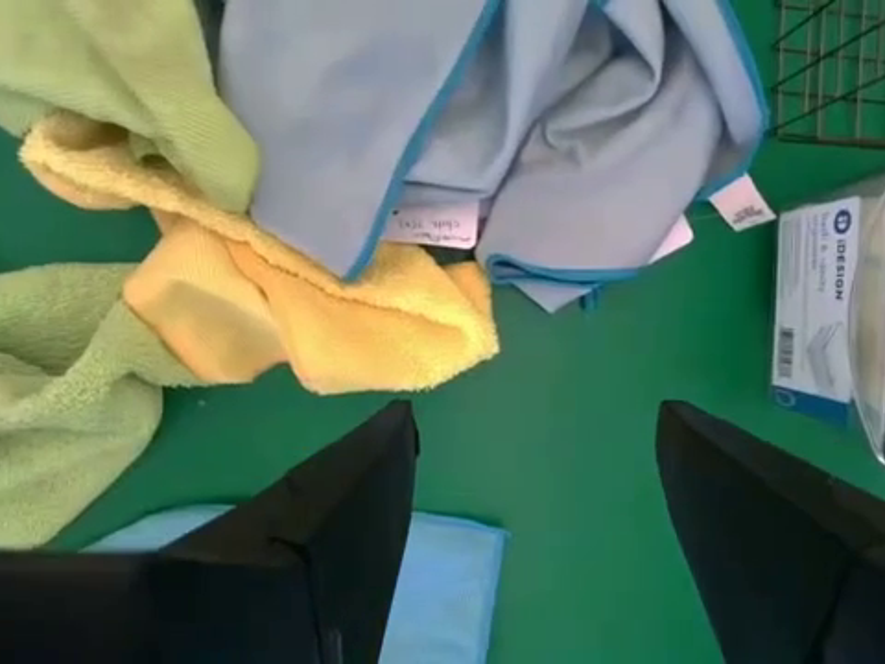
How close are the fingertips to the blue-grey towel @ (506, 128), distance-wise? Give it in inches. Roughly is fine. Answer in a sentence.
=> Measured at the fingertips, my distance to the blue-grey towel @ (506, 128) is 8 inches.
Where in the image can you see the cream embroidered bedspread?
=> I don't see a cream embroidered bedspread.
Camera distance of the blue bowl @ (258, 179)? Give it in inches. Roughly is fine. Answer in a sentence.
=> This photo doesn't show any blue bowl.
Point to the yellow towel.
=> (312, 303)
